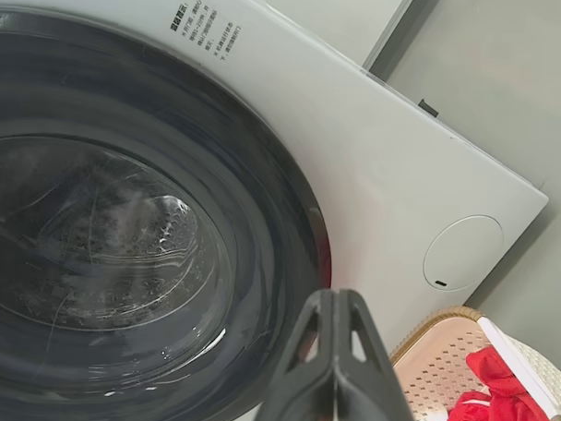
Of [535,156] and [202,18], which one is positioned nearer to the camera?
[202,18]

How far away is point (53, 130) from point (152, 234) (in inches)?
5.57

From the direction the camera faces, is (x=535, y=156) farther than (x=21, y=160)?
Yes

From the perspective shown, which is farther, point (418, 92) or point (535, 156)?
point (418, 92)

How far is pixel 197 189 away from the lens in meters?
0.458

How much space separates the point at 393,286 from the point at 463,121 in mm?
412

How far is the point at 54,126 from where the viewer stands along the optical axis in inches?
16.28

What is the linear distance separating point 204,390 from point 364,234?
0.268 meters

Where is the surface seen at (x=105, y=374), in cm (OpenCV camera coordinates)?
(-20.9, 19.7, 55.8)

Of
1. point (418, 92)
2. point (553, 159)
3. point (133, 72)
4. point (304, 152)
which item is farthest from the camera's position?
point (418, 92)

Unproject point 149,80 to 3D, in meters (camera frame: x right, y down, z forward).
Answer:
(-0.097, -0.096, 0.389)

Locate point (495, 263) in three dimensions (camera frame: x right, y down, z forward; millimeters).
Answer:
(275, 64, 548)

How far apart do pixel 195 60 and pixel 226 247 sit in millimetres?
178

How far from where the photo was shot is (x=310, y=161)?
455 mm

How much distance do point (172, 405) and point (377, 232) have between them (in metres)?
0.327

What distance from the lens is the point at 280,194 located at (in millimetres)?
437

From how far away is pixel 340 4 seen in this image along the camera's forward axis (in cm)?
100.4

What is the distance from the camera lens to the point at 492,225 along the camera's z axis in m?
0.521

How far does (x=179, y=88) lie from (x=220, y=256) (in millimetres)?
177

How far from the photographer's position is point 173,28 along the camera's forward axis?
0.395 meters

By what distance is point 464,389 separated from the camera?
0.496 metres

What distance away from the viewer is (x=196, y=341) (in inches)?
21.28

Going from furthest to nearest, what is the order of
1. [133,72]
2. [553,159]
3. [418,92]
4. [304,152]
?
[418,92] > [553,159] > [304,152] > [133,72]
